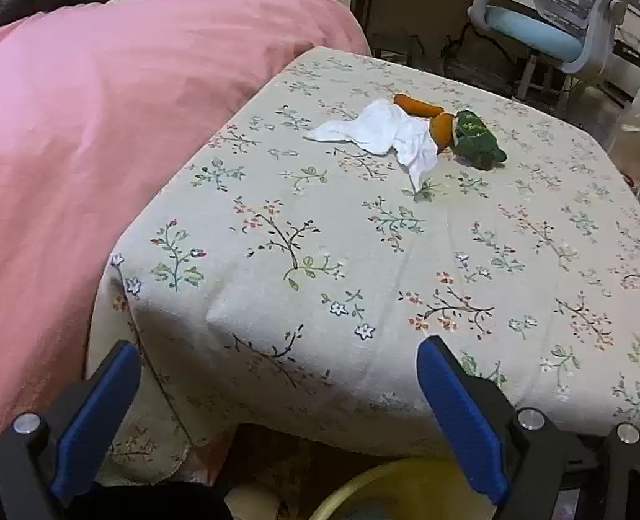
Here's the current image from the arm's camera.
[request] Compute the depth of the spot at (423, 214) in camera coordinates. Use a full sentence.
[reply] From where the picture was taken, the spot at (423, 214) is about 0.267 m away.
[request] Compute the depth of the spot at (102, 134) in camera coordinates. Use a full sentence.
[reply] From where the picture was taken, the spot at (102, 134) is about 0.233 m away.
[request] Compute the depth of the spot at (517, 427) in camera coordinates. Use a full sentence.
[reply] From where the picture was taken, the spot at (517, 427) is about 0.070 m away.
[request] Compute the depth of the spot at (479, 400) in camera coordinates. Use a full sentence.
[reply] From where the picture was taken, the spot at (479, 400) is about 0.082 m away.
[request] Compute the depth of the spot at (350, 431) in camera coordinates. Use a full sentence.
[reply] From where the picture was taken, the spot at (350, 431) is about 0.213 m away.
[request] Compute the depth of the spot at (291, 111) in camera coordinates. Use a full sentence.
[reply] From where the picture was taken, the spot at (291, 111) is about 0.353 m away.
